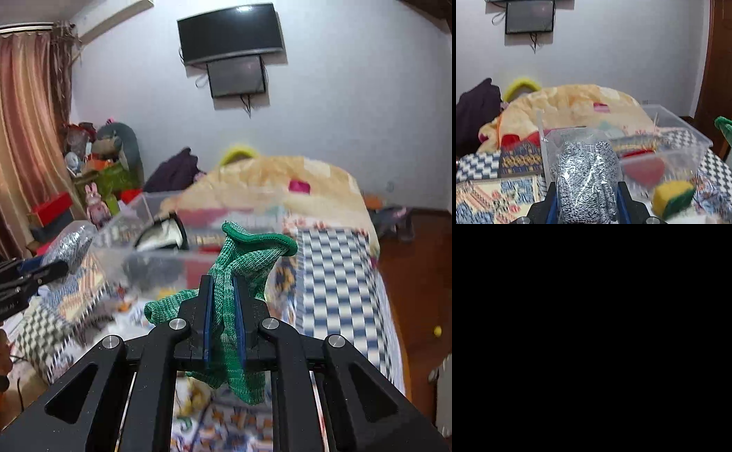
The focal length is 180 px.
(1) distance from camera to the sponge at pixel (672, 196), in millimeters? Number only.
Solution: 192
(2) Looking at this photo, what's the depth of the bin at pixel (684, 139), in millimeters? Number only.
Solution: 309
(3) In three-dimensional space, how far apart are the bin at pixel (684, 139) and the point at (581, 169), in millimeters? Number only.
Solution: 265
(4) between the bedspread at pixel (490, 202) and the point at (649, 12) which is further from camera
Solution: point at (649, 12)
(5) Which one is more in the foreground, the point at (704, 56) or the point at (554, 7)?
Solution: point at (554, 7)
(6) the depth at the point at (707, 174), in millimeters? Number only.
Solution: 286
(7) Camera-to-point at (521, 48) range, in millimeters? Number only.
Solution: 1422
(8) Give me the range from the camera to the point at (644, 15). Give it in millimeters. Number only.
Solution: 1669
